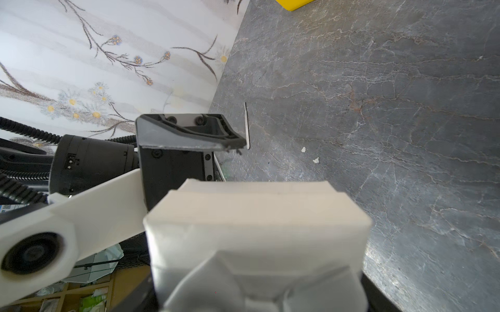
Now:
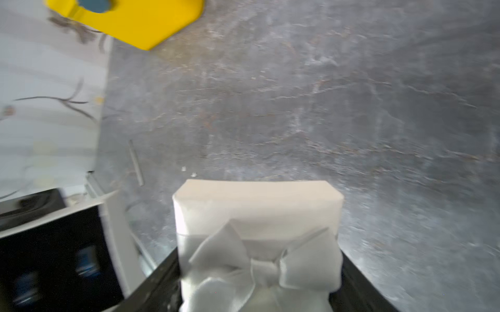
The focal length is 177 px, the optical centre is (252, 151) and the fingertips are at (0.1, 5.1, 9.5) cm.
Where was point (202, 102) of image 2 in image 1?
[356, 79]
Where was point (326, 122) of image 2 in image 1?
out of view
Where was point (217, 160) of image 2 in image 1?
[360, 156]
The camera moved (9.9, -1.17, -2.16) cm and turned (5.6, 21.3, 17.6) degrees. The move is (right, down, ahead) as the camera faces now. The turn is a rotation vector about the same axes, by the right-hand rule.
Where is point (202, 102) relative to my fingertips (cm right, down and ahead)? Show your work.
In image 1: (356, 79)
Lens distortion: small
Without the rotation = (356, 79) rotated by (-5.6, -21.3, -17.6) degrees = (260, 90)
Disparity in x = 260 − 202 = 58 px
Pixels from centre = 260 − 252 = 8 px
Depth = (focal length × move right − pixels from centre × move ahead) / disparity = (177 × 9.9 − 8 × (-2.16)) / 58 = (1752.3 − (-17.28)) / 58 = 1769.58 / 58 = 30.5 cm
Right of the camera ≈ -8.6 cm
Down from the camera ≈ -7.9 cm
Offset = (right, down, depth) − fingertips = (-8.6, -7.9, 30.5) − (0.1, 5.1, 9.5) = (-8.7, -13.0, 21.0) cm
If I closed now, would that point be between the fingertips? no
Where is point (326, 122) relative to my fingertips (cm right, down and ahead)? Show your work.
In image 1: out of view, so can't triangulate
Depth ≈ 18.9 cm
Right of the camera ≈ 7.9 cm
Down from the camera ≈ -2.9 cm
Offset = (right, down, depth) − fingertips = (7.9, -2.9, 18.9) − (0.1, 5.1, 9.5) = (7.8, -8.0, 9.4) cm
If I closed now, would that point be between the fingertips? no
